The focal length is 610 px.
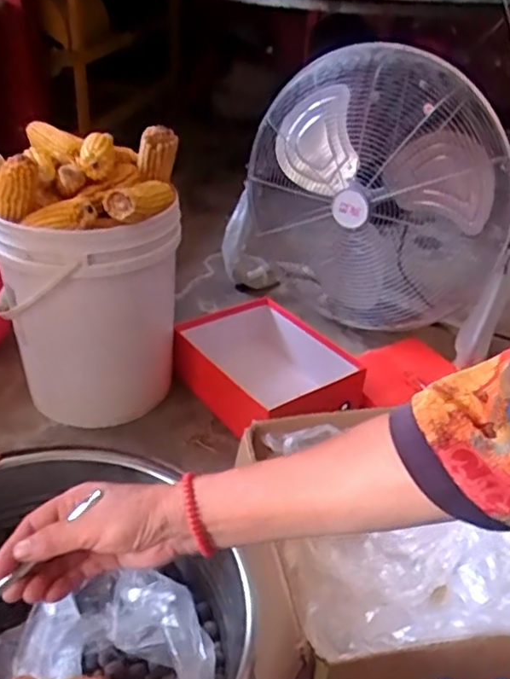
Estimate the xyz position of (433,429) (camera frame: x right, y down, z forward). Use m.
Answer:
(0.107, 0.054, 0.365)

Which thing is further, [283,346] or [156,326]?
[283,346]

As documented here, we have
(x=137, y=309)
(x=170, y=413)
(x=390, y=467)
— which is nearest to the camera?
(x=390, y=467)

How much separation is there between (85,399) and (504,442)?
79.7 centimetres

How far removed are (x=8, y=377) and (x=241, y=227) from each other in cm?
57.9

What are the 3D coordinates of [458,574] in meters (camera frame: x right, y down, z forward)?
(0.194, 0.224, 0.582)

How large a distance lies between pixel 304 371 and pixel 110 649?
0.735 m

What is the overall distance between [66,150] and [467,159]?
67.1 centimetres

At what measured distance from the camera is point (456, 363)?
1.195 metres

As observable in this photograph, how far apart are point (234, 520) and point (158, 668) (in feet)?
0.529

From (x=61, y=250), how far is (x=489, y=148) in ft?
2.413

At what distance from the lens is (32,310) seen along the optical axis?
0.889 meters

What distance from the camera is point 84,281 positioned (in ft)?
2.830

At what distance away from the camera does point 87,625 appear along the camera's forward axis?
0.496 m

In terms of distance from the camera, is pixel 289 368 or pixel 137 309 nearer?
pixel 137 309

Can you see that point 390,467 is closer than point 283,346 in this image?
Yes

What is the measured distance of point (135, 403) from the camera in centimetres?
106.9

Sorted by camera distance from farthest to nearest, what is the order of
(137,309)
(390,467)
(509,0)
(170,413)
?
(509,0), (170,413), (137,309), (390,467)

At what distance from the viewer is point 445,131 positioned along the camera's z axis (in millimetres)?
1083

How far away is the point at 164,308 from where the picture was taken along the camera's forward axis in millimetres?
1005

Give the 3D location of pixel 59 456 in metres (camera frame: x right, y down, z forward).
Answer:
(-0.185, 0.111, 0.574)

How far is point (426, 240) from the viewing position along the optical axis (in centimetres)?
173.9

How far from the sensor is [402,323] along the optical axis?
4.184 feet
